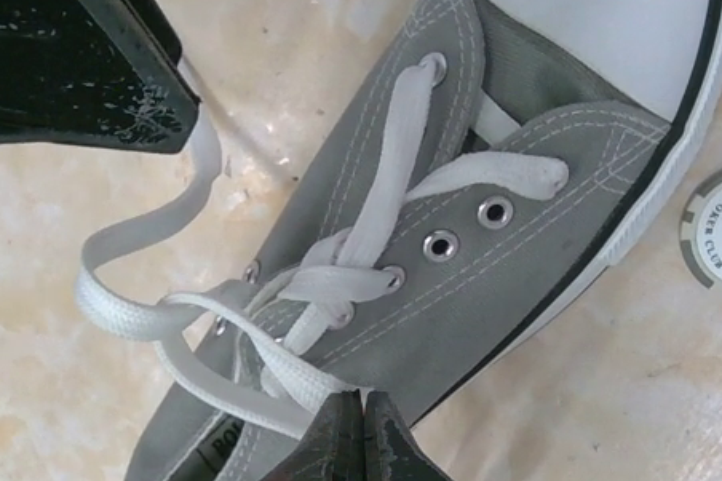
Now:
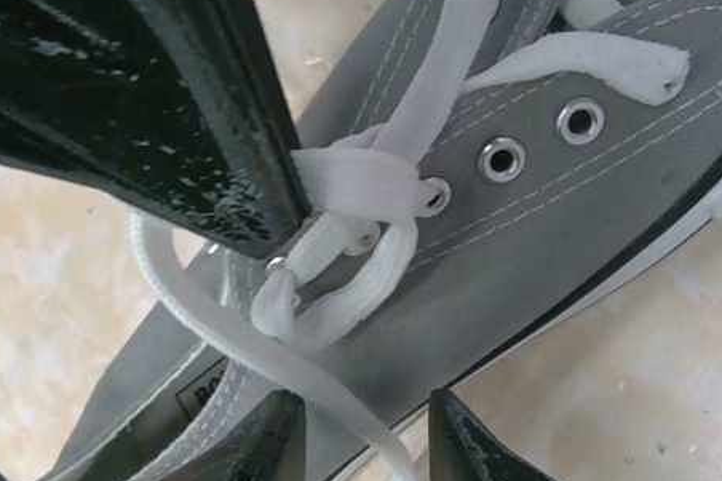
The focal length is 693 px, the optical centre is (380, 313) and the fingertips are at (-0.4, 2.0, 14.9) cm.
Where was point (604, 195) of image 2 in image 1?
[521, 263]
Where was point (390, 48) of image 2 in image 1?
[345, 162]
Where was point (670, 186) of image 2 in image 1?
[569, 250]
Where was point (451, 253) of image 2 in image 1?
[410, 318]
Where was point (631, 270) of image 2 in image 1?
[552, 312]
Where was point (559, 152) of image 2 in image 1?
[483, 236]
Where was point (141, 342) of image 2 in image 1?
[168, 411]
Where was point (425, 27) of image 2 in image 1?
[371, 149]
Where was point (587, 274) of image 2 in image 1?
[516, 321]
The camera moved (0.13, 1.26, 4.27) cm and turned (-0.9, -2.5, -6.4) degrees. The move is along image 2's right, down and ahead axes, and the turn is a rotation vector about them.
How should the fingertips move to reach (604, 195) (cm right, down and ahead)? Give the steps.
Match in image 1: (521, 263)
Lens distortion: small
Without the rotation = (521, 263) rotated by (0.9, 2.5, 6.4) degrees = (558, 269)
Shift in y = 269 - 195 = 74 px
Pixels from centre = 269 - 313 = -44 px
Depth = (focal length * move down - pixels from centre * move ahead) / shift = (693 * 1.26 - (-44) * 4.27) / 74 = (873.18 - (-187.88)) / 74 = 1061.06 / 74 = 14.3 cm
Right of the camera = (x - centre x) * depth / focal length = (604 - 380) * 14.3 / 693 = 4.6 cm
Down from the camera = (y - centre y) * depth / focal length = (195 - 313) * 14.3 / 693 = -2.4 cm
Offset = (right, down, depth) - fingertips = (4.6, -2.4, 14.3) - (-0.4, 2.0, 14.9) = (5.0, -4.4, -0.6) cm
Is that point where the fingertips would close? no
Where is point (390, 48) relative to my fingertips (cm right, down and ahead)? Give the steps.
Match in image 1: (345, 162)
Lens distortion: small
Without the rotation = (345, 162) rotated by (0.9, 2.5, 6.4) degrees = (393, 149)
Shift in y = 149 - 48 = 101 px
Pixels from centre = 149 - 313 = -164 px
Depth = (focal length * move down - pixels from centre * move ahead) / shift = (693 * 1.26 - (-164) * 4.27) / 101 = (873.18 - (-700.28)) / 101 = 1573.46 / 101 = 15.6 cm
Right of the camera = (x - centre x) * depth / focal length = (390 - 380) * 15.6 / 693 = 0.2 cm
Down from the camera = (y - centre y) * depth / focal length = (48 - 313) * 15.6 / 693 = -6.0 cm
Offset = (right, down, depth) - fingertips = (0.2, -6.0, 15.6) - (-0.4, 2.0, 14.9) = (0.6, -8.0, 0.7) cm
Is that point where the fingertips would close? no
